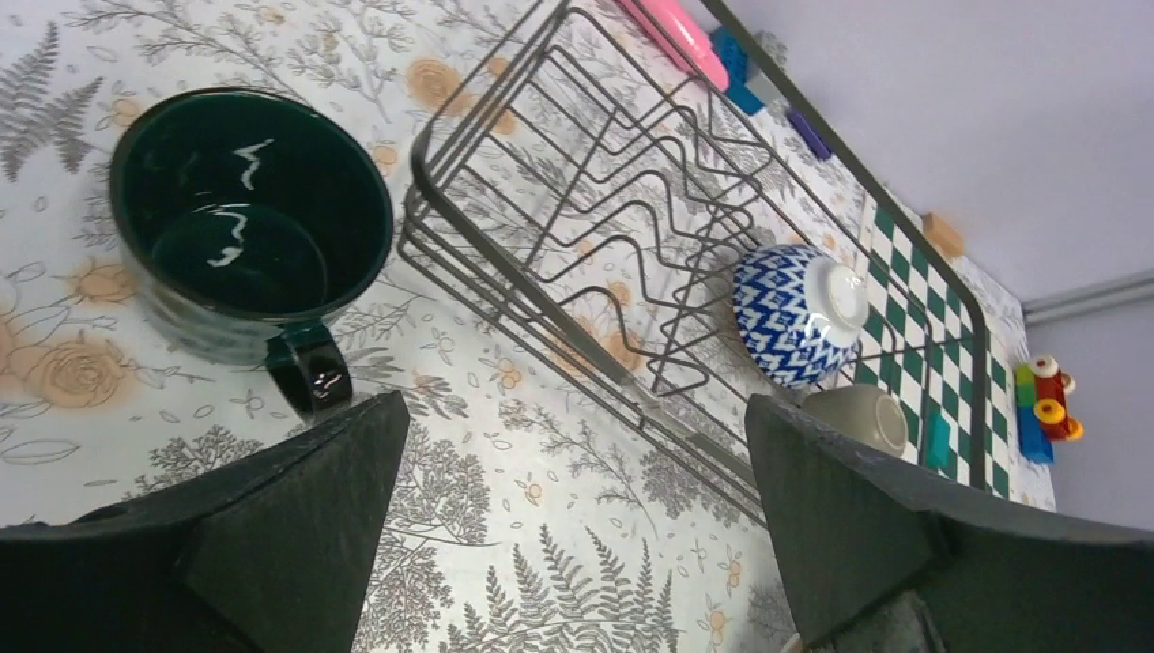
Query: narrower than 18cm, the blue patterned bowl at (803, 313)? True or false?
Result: True
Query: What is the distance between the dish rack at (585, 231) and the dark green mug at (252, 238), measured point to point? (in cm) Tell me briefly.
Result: About 20.4cm, straight-line.
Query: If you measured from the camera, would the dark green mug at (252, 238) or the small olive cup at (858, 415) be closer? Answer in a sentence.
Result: Pretty sure it's the dark green mug.
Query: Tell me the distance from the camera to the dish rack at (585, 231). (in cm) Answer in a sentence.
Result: It's roughly 40.0cm from the lens.
